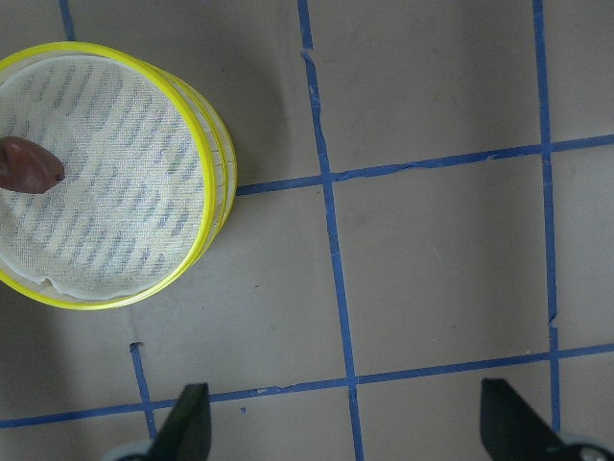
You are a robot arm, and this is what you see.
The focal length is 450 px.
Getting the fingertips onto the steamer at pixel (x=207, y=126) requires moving 0.101 m left, 0.122 m up and 0.242 m forward.
